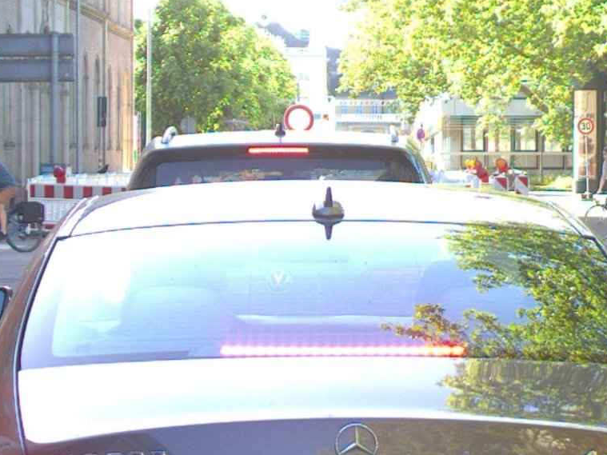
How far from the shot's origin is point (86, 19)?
249ft

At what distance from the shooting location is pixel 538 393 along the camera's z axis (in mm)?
5264

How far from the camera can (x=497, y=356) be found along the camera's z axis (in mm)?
5529

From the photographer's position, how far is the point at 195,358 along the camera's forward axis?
557 cm

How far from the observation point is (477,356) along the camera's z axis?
5522 millimetres
